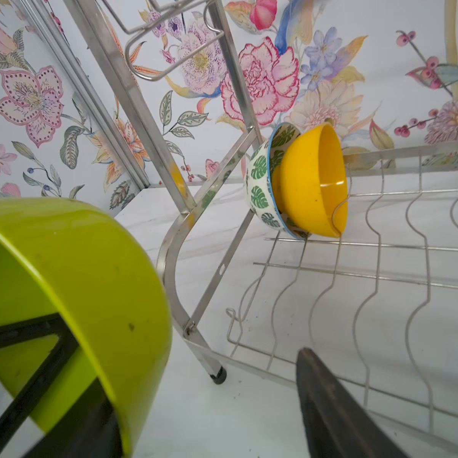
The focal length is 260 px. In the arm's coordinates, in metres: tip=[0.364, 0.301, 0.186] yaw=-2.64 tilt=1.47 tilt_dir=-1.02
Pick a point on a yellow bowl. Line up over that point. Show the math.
Yellow bowl: at (307, 186)
Spot straight below the gripper: below the image
Error right in the image ≈ 0.077 m
Error up in the image ≈ 0.154 m
Image right, in the arm's axes = (cos(yaw), sin(yaw)) = (cos(-2.64), sin(-2.64)) = (-0.877, -0.481)
Image up, in the arm's axes = (-sin(yaw), cos(yaw)) = (0.481, -0.877)
Move = error right · image right + error up · image up = 0.077 · (-0.877, -0.481) + 0.154 · (0.481, -0.877) = (0.007, -0.172) m
Target = tip + move = (0.364, 0.301) + (0.007, -0.172) = (0.371, 0.129) m
Length of the move = √(0.007² + (-0.172)²) = 0.172 m
Lined up before moving (within 0.02 m)? 0.172 ≥ 0.02, so no
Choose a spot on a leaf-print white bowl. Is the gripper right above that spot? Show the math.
Leaf-print white bowl: at (259, 186)
Spot straight below the gripper: below the image
Error right in the image ≈ 0.037 m
Error up in the image ≈ 0.175 m
Image right, in the arm's axes = (cos(yaw), sin(yaw)) = (cos(-2.64), sin(-2.64)) = (-0.877, -0.481)
Image up, in the arm's axes = (-sin(yaw), cos(yaw)) = (0.481, -0.877)
Move = error right · image right + error up · image up = 0.037 · (-0.877, -0.481) + 0.175 · (0.481, -0.877) = (0.052, -0.171) m
Target = tip + move = (0.364, 0.301) + (0.052, -0.171) = (0.416, 0.130) m
Length of the move = √(0.052² + (-0.171)²) = 0.179 m
Lined up (within 0.02 m)? 0.179 ≥ 0.02, so no
